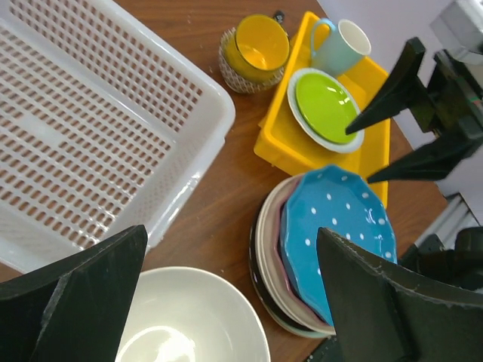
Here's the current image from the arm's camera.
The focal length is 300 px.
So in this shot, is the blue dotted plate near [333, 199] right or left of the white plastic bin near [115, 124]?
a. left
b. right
b.

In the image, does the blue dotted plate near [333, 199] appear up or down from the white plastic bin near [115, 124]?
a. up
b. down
b.

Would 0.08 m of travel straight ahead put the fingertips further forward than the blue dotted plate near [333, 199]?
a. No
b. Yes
a.

